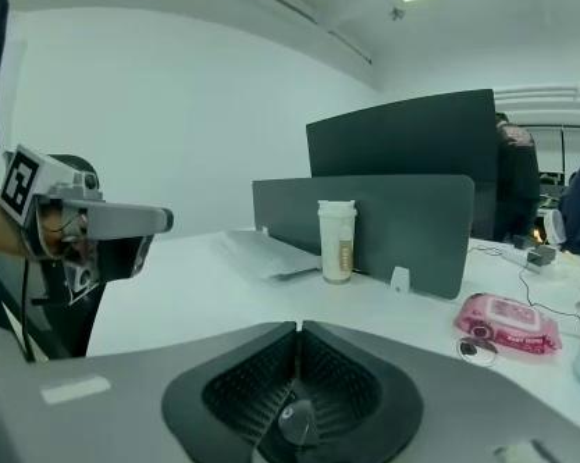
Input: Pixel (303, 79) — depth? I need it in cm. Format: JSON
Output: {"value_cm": 200.3}
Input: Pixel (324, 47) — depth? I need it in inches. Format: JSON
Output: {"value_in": 85.1}
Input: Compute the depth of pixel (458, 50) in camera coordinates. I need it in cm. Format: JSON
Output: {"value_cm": 165.5}
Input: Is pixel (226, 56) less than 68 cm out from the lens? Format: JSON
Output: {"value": false}
